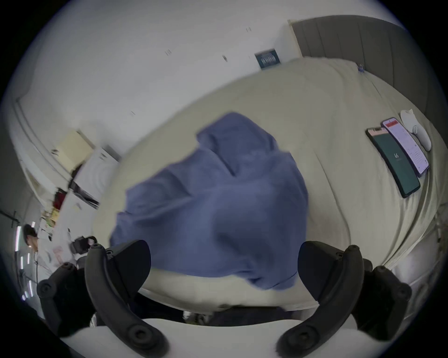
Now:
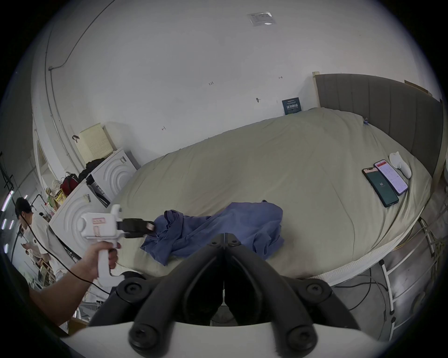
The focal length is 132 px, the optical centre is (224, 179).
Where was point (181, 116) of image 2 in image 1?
[146, 96]
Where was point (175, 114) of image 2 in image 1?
[139, 95]
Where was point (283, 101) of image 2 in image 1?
[256, 55]
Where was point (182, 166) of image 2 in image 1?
[148, 150]
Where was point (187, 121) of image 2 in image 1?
[153, 99]
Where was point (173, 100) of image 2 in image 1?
[134, 82]
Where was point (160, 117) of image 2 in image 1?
[126, 103]
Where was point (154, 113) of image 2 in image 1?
[120, 101]
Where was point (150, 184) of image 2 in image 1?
[123, 176]
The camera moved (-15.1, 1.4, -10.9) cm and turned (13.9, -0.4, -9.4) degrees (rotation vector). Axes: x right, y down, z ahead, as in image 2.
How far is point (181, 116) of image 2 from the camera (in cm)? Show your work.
Same point in image 1: (146, 96)
Lens distortion: too large to triangulate
Estimated depth ~ 116.9 cm
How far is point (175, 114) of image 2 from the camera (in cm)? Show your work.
Same point in image 1: (139, 95)
Lens distortion: too large to triangulate
Estimated depth ~ 115.4 cm
